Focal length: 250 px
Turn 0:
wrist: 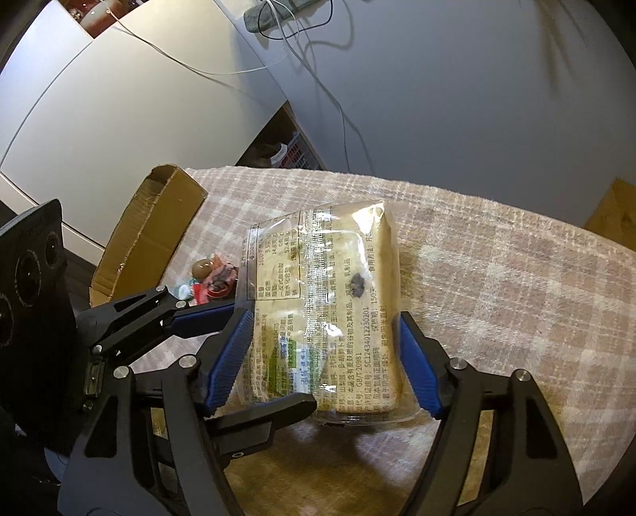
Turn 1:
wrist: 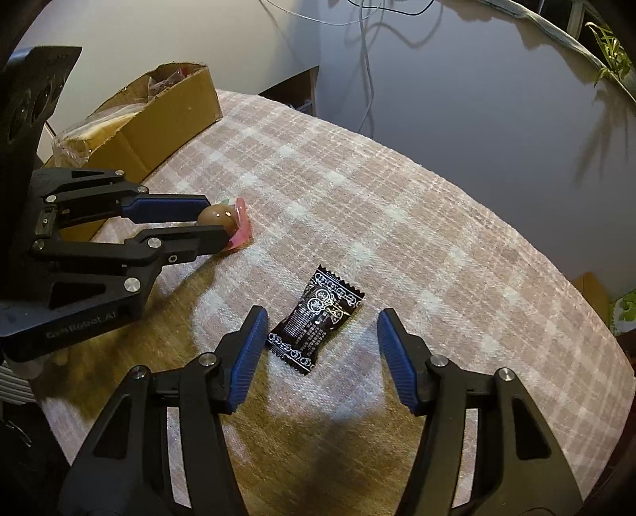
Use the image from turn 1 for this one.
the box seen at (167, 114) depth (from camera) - 16.0 centimetres
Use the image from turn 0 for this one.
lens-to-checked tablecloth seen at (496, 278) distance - 12.5 centimetres
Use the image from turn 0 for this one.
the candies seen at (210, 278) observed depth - 19.2 centimetres
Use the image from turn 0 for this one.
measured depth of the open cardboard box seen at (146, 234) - 25.2 centimetres
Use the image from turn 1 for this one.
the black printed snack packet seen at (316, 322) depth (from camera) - 11.5 centimetres
